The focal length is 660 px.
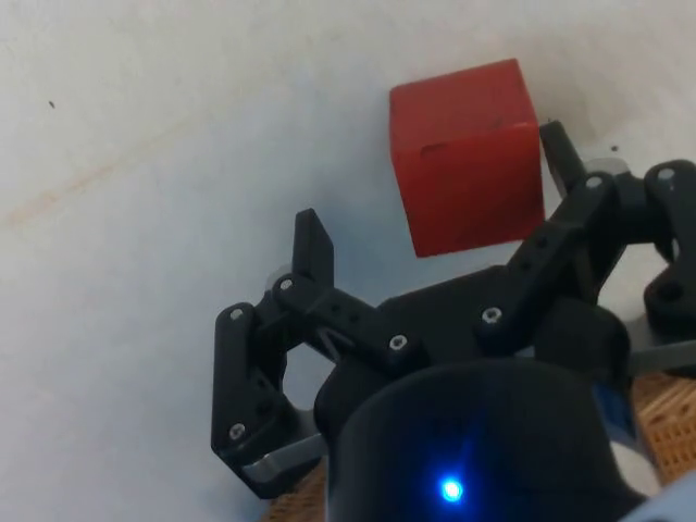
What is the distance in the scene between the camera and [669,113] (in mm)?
259

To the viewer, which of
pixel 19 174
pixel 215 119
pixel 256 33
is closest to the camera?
pixel 256 33

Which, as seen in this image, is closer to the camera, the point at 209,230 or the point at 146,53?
the point at 146,53

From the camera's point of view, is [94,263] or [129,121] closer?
[129,121]

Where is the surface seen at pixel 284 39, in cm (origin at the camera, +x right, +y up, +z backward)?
(-2.5, 8.7, -24.7)

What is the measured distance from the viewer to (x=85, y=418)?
411 mm

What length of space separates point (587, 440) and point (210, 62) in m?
0.205

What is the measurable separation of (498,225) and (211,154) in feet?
0.412

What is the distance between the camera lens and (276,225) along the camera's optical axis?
305 millimetres

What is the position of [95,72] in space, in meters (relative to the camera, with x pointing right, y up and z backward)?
(-0.099, 0.078, -0.260)

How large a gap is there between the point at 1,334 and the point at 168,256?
0.387 ft

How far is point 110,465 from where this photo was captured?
1.463 feet

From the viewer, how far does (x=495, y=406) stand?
11.4 cm

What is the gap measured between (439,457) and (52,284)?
28.2 centimetres

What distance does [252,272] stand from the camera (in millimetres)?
325

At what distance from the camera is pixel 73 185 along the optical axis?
0.969 ft

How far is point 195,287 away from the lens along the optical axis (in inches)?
13.14

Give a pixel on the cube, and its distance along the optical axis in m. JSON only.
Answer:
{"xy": [469, 158], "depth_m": 0.217}
